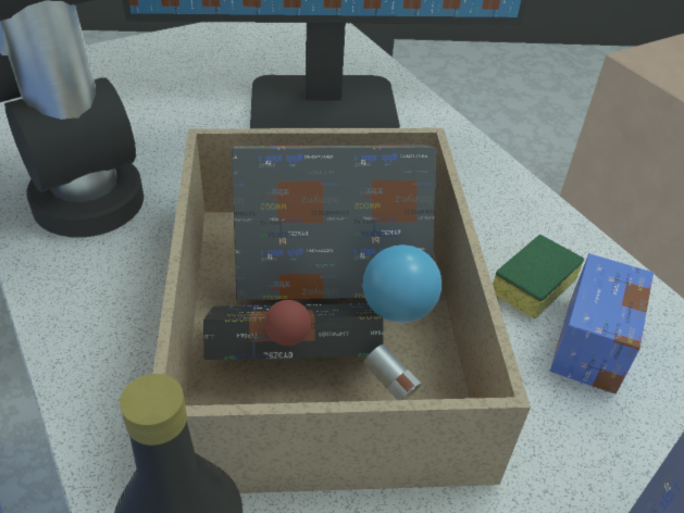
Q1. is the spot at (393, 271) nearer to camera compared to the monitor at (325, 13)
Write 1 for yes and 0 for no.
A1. 1

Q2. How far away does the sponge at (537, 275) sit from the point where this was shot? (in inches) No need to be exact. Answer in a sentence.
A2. Seen from the camera, the sponge at (537, 275) lies at a depth of 32 inches.

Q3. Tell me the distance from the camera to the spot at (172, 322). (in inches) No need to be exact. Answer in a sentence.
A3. From the lens, the spot at (172, 322) is about 24 inches away.

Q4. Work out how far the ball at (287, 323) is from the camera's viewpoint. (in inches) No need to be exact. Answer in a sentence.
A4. From where the picture was taken, the ball at (287, 323) is about 25 inches away.

